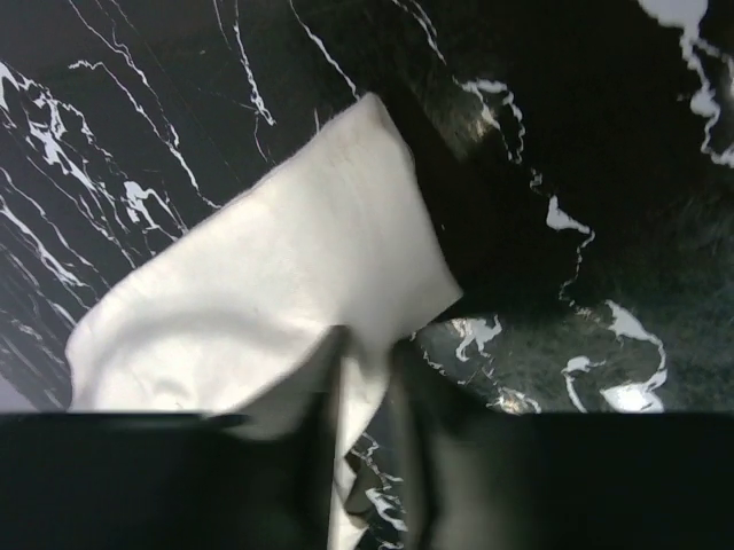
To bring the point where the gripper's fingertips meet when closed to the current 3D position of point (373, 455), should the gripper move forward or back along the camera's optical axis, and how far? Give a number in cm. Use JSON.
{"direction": "forward", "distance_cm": 6.5}

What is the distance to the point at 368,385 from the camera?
0.499 feet

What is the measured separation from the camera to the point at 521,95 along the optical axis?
0.097 metres

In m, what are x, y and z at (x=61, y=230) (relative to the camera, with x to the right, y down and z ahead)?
(-0.169, -0.027, 0.243)

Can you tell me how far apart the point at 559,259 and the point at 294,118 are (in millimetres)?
82

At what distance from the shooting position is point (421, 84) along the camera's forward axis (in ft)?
0.347

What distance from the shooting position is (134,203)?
0.633ft

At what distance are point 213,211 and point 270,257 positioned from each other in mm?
35

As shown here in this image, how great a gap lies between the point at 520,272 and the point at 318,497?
81 mm

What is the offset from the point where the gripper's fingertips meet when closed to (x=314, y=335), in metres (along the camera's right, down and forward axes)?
(-0.018, 0.000, 0.010)

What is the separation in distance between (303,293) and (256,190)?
0.038 metres

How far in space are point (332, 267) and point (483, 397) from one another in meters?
0.069

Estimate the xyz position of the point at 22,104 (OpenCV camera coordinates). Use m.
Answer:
(-0.152, -0.076, 0.193)

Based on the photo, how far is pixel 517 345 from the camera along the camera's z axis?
135 millimetres

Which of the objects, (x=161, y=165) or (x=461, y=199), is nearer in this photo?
(x=461, y=199)

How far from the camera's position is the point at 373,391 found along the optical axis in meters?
0.154

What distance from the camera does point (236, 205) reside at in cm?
15.5

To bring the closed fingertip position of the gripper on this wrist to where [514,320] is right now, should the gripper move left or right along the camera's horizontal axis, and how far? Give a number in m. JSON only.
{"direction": "right", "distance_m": 0.043}

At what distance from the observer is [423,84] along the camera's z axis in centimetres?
10.6

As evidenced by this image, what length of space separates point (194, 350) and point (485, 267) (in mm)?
142

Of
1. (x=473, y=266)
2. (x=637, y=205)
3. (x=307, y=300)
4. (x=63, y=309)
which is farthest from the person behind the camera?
(x=63, y=309)

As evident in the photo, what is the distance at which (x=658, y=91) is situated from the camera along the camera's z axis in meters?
0.085

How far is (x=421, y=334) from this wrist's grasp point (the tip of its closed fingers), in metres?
0.019

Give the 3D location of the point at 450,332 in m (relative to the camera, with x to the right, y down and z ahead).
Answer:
(0.025, 0.017, 0.146)

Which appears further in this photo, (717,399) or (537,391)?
(537,391)

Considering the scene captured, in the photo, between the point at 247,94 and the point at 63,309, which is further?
the point at 63,309

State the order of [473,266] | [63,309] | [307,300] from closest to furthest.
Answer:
1. [473,266]
2. [307,300]
3. [63,309]
